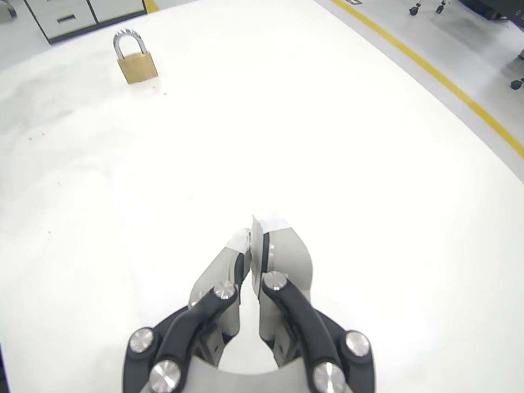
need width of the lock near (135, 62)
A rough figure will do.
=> ~4 cm
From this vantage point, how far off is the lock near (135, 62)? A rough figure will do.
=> ~29 cm
